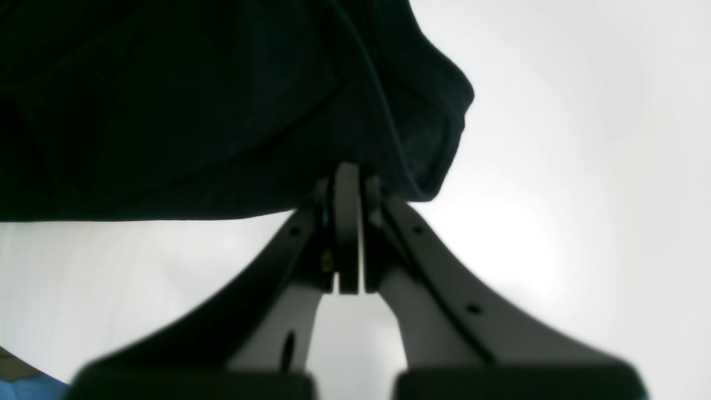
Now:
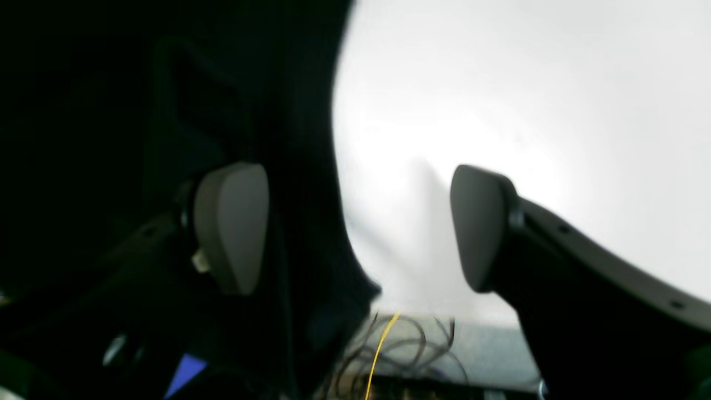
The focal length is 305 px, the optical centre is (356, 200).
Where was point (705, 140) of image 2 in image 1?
[637, 327]
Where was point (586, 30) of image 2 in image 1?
[523, 220]
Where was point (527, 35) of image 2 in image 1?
[472, 219]
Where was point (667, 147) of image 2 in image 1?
[603, 329]
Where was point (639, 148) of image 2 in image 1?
[576, 327]
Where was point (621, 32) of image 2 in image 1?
[554, 225]
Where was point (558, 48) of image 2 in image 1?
[499, 232]
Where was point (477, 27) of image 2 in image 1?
[430, 208]
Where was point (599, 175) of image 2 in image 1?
hidden
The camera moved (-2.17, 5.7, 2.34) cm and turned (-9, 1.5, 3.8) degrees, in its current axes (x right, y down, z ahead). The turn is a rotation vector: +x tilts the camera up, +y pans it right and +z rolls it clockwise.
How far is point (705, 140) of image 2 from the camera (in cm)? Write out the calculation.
In image 1: (637, 327)
Lens distortion: too large to triangulate
Estimated depth ≈ 13.7 cm
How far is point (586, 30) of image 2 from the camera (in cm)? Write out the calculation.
In image 1: (523, 220)
Lens distortion: small
Corrected for the turn = (523, 220) rotated by (9, -1.5, -3.8) degrees = (513, 161)
Parallax in y = 161 - 30 = 131 px
Pixels from centre = 161 - 200 = -39 px
Depth = (focal length · move down - pixels from centre · move ahead) / parallax = (305 · 5.7 - (-39) · 2.34) / 131 = (1738.5 - (-91.26)) / 131 = 1829.76 / 131 = 14.0 cm
